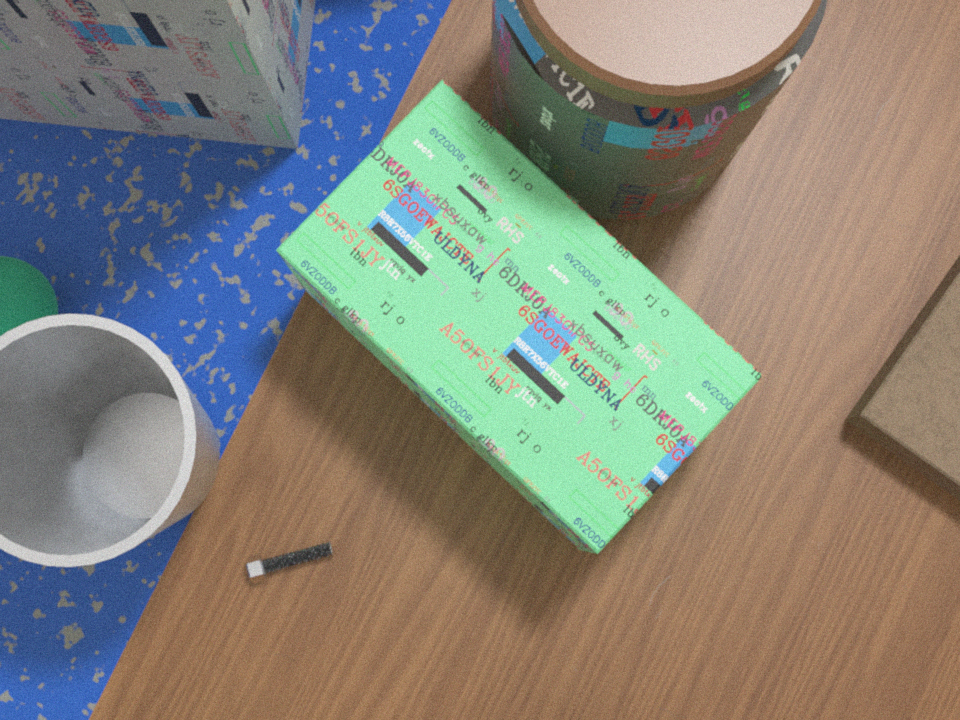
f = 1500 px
What's the depth to point 609,116? 15.0in.
Say the depth of the bolt near 285,560. 18.9in.
Find the depth of point 419,705. 19.0in.
